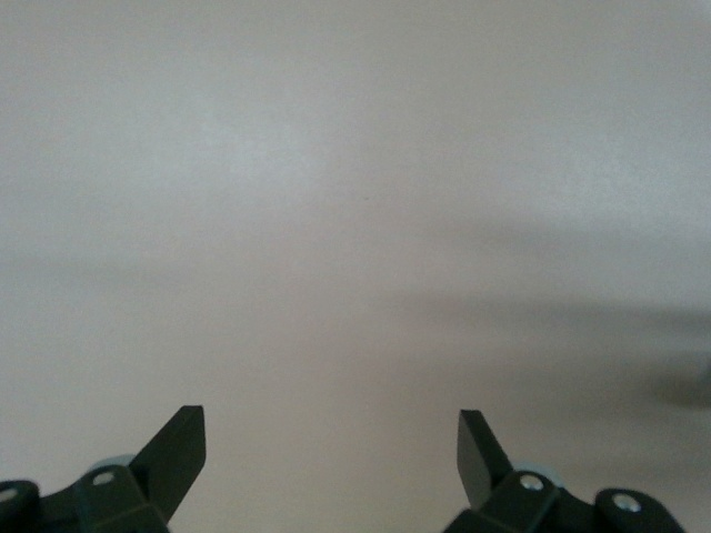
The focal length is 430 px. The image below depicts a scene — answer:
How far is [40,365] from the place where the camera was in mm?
581

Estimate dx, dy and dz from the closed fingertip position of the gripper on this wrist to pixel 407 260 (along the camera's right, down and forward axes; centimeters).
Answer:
(7.0, -7.6, 36.6)

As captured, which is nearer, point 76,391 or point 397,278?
point 397,278

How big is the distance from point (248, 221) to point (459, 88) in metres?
0.296

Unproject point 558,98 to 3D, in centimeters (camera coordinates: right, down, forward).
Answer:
(22.8, -19.8, 48.9)

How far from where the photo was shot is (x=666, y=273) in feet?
1.692

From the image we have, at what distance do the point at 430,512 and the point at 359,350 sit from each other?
252mm

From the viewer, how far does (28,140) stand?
52.9 cm

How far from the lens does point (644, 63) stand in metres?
0.477

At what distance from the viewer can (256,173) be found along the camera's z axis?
52.2cm

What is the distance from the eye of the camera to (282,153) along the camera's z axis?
0.516 meters

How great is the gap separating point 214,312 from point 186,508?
0.970 ft

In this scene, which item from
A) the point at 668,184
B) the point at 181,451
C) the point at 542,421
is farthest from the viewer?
the point at 542,421

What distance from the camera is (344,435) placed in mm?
575

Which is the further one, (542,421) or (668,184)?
(542,421)

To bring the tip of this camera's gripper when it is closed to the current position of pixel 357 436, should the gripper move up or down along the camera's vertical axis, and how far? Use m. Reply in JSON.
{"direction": "down", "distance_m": 0.159}

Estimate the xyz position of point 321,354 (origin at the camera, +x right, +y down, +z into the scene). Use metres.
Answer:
(-0.048, 0.108, 0.557)

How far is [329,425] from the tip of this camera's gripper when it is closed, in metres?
0.435

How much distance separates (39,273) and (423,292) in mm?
500

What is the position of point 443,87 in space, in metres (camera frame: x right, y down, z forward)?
(0.098, -0.212, 0.494)

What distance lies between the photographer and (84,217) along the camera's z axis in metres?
0.542

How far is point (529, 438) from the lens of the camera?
562mm

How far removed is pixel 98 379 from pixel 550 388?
23.64 inches

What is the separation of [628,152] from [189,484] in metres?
0.552

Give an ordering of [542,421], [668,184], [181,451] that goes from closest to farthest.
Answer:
1. [181,451]
2. [668,184]
3. [542,421]

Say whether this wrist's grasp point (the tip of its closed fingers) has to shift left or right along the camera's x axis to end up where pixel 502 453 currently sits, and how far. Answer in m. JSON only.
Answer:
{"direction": "right", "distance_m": 0.051}

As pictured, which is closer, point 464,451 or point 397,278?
point 464,451
